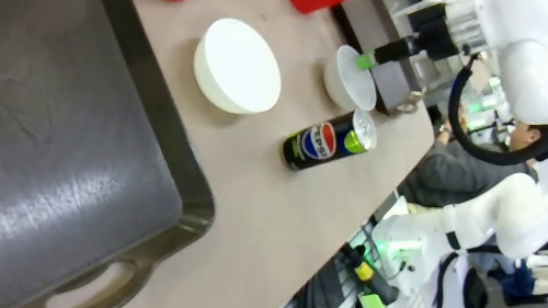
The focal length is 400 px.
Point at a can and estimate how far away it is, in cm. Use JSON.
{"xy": [340, 137], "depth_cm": 43.7}
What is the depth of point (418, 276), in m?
0.891
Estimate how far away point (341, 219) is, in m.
0.551
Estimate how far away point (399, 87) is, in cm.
82.2
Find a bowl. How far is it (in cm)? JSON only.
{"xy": [350, 86], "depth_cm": 61.5}
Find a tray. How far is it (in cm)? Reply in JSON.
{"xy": [41, 167], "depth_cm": 30.1}
